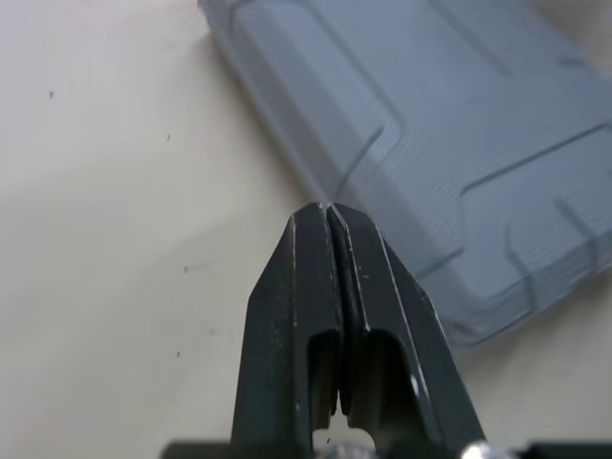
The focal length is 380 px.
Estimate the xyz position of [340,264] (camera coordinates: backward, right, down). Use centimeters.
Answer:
(-7.0, 0.6, 0.6)

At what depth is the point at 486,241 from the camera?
107 mm

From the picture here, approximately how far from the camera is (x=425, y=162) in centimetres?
11.6

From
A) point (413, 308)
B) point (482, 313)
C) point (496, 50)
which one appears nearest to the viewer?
point (413, 308)

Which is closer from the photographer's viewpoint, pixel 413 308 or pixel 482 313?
pixel 413 308

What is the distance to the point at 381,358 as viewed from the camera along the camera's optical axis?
59mm

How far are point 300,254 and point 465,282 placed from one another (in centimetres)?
5.6

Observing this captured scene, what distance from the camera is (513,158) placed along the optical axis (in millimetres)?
119

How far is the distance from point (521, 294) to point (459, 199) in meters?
0.031

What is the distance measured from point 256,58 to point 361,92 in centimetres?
4.7

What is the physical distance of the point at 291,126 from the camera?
138 mm

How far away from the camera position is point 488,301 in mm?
101

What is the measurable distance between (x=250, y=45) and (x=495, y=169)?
10.3 cm

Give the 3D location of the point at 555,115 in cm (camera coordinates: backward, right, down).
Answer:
(-12.7, 8.5, -3.9)

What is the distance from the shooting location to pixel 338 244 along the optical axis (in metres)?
0.074

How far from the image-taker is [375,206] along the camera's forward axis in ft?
0.373

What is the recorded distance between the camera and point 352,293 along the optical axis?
6.4 cm

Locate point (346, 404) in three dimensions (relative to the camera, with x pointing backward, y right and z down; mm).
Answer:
(-66, 7, 31)

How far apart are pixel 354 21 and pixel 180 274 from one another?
0.384ft

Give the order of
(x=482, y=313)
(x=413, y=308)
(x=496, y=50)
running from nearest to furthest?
1. (x=413, y=308)
2. (x=482, y=313)
3. (x=496, y=50)

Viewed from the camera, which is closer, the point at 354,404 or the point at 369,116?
the point at 354,404

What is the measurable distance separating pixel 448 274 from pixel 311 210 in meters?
0.047

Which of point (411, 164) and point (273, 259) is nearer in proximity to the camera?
point (273, 259)
